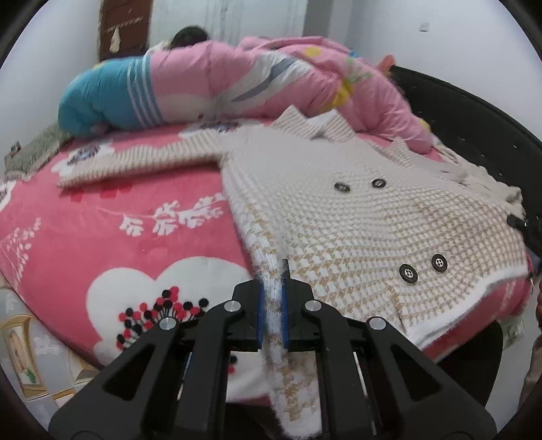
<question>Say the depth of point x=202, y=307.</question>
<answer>around 18.9 centimetres</answer>
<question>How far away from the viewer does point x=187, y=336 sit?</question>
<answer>around 6.7 centimetres</answer>
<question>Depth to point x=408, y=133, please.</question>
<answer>around 65.0 centimetres</answer>
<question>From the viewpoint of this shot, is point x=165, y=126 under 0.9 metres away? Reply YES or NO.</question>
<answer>YES</answer>
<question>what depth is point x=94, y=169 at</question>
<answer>around 29.3 centimetres</answer>
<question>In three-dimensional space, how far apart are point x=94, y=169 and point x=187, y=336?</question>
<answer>around 41.2 centimetres</answer>
